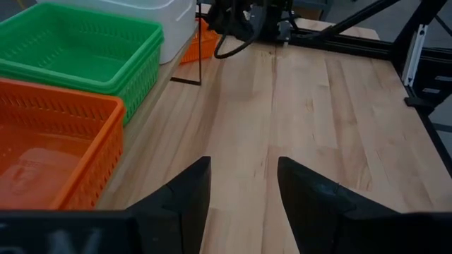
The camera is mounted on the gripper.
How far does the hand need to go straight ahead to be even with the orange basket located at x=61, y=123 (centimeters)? 11.1 centimeters
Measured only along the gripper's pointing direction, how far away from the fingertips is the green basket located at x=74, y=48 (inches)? 9.0 inches
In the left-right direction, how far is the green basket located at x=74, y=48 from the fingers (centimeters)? 21.8 centimeters to the left
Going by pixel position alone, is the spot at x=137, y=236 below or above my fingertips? below
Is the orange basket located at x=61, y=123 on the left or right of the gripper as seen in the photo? left
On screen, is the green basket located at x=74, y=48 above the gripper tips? yes
